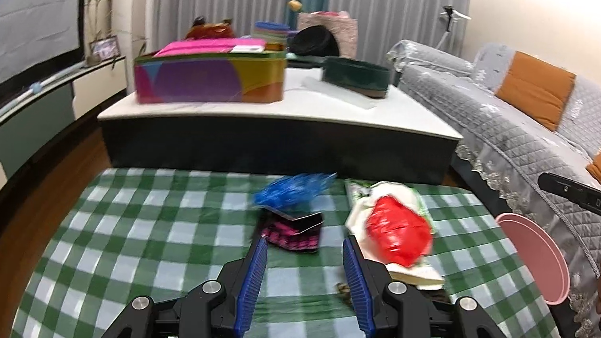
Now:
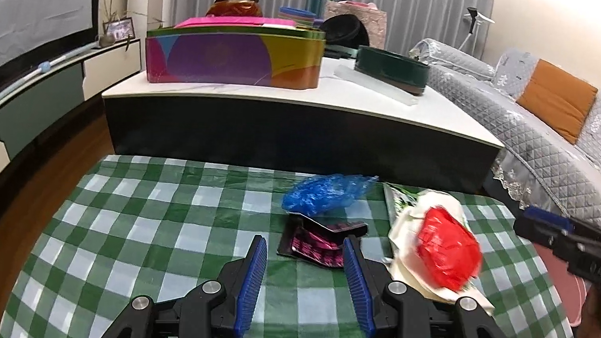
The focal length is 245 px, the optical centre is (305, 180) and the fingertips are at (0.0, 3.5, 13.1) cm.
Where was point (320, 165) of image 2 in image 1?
[290, 167]
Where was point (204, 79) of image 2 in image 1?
[185, 100]
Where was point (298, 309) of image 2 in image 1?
[268, 286]
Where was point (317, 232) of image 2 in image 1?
[282, 222]
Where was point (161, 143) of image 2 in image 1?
[151, 157]
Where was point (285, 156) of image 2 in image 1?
[259, 162]
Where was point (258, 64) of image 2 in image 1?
[230, 84]
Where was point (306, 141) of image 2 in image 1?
[275, 147]
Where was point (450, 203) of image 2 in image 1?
[403, 192]
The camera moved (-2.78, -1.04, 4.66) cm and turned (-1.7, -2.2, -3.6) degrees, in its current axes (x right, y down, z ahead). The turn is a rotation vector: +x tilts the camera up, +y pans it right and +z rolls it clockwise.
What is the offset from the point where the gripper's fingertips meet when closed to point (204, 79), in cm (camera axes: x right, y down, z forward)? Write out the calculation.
In image 1: (185, 100)
Lens distortion: too large to triangulate
Depth ≈ 27.1 cm
Right of the camera ≈ -12.8 cm
Down from the camera ≈ -12.7 cm
Offset = (right, down, depth) - fingertips = (-12.8, -12.7, 27.1) - (0.0, 3.5, 13.1) = (-12.8, -16.2, 14.0) cm
Is that point where the fingertips would close? no
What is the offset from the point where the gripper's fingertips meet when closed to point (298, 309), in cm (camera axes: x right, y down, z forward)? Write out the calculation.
In image 1: (268, 286)
Lens distortion: too large to triangulate
Depth ≈ 17.5 cm
Right of the camera ≈ -0.6 cm
Down from the camera ≈ 10.3 cm
Offset = (right, down, depth) - fingertips = (-0.6, 10.3, 17.5) - (0.0, 3.5, 13.1) = (-0.6, 6.8, 4.4) cm
Is that point where the fingertips would close? no
